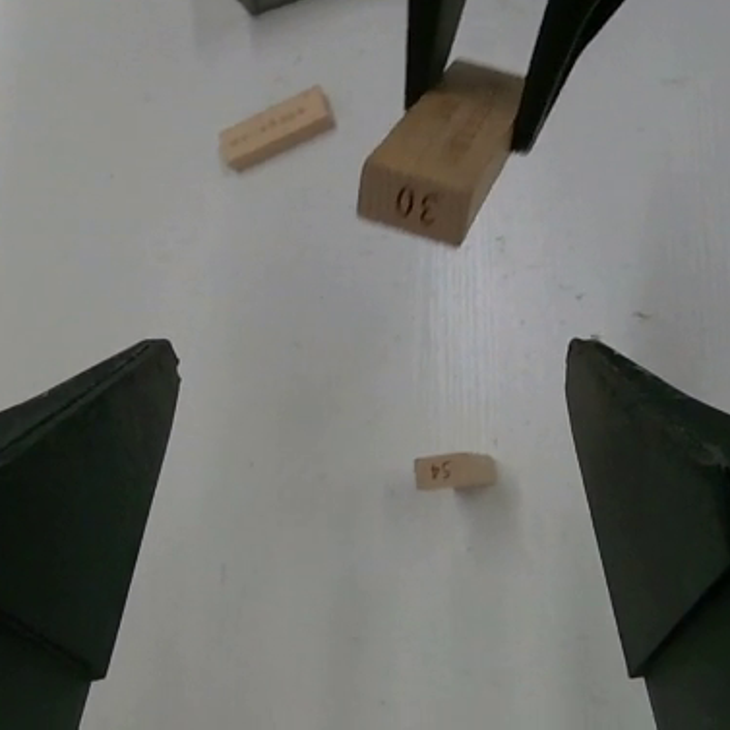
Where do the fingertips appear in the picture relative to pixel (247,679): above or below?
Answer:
Above
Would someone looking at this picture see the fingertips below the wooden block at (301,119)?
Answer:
Yes
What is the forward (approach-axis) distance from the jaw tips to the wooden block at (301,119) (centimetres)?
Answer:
About 30.1 centimetres
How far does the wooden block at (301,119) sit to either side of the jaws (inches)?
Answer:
2.1 inches left
